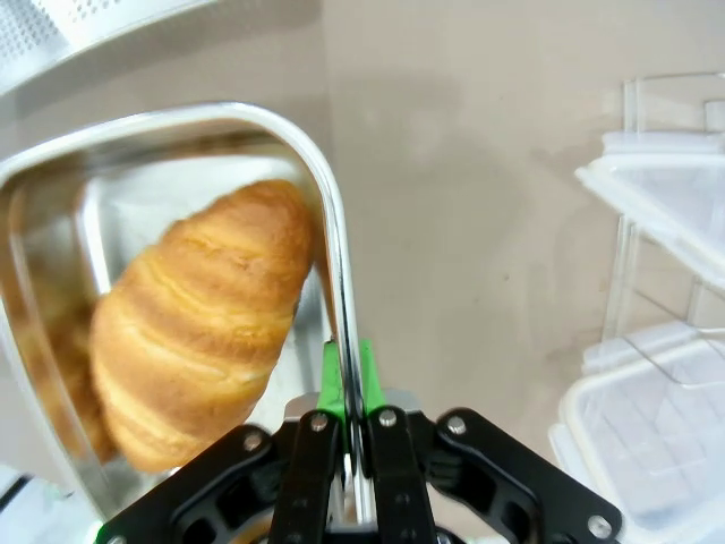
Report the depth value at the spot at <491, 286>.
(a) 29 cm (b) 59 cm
(a) 29 cm

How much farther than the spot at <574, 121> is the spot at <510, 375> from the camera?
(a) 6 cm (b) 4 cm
(a) 6 cm

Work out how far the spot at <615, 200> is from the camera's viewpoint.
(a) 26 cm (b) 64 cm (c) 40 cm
(a) 26 cm

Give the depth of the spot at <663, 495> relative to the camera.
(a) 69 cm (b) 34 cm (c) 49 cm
(b) 34 cm

